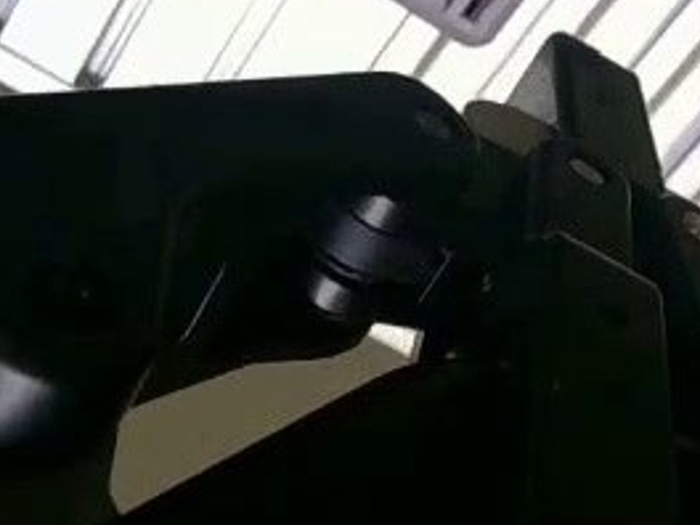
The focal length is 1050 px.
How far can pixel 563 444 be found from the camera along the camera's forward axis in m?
0.074

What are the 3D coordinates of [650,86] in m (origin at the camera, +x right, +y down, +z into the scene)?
(0.111, -0.064, 0.373)

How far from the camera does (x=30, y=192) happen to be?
0.273 feet

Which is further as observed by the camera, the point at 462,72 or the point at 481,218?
the point at 462,72

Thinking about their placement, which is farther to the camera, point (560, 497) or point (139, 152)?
point (139, 152)

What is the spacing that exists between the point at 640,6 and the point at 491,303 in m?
0.286

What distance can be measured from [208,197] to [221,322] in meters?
0.016

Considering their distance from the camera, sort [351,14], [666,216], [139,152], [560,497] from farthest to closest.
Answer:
1. [351,14]
2. [666,216]
3. [139,152]
4. [560,497]

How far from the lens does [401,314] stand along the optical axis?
0.371 feet

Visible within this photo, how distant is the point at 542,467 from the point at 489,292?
0.035 metres

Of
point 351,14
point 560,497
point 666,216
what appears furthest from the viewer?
point 351,14

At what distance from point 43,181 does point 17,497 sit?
0.024 meters

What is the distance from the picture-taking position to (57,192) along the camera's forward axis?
8.4 cm

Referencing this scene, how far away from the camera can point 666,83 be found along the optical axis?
0.371 metres

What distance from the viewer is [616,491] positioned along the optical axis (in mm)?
72

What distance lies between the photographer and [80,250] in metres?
0.080

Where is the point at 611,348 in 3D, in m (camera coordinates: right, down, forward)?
(0.021, 0.007, 0.085)

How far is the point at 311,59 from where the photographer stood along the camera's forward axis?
0.389 meters

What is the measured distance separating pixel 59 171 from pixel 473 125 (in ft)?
0.177

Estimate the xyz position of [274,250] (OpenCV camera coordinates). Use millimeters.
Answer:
(-7, -1, 105)

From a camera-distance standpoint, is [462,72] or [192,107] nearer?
[192,107]

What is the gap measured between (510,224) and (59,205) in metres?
0.045

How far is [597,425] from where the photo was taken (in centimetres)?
7.7
